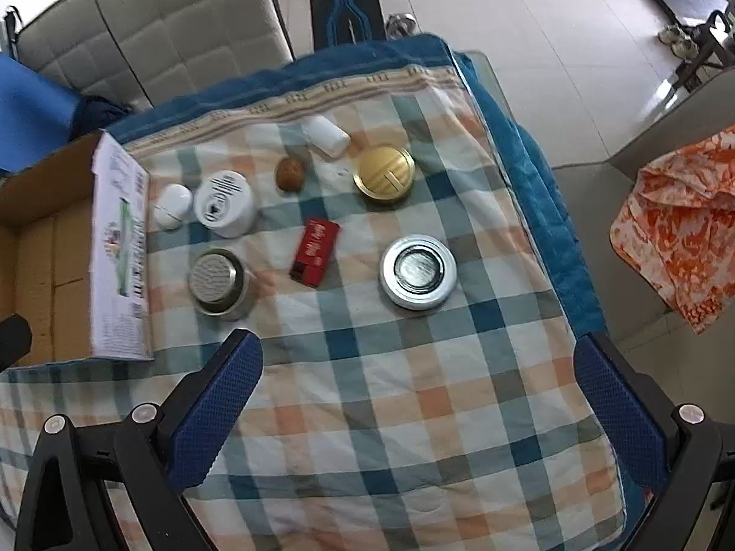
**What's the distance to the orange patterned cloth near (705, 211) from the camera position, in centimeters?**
60.6 cm.

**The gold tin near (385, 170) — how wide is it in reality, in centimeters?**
6.2 cm.

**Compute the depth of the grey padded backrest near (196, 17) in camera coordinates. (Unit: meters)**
0.636 m.

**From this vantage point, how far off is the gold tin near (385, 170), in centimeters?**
39.3 cm.

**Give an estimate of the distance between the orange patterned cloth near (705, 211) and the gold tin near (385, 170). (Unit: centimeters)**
66.7 cm.

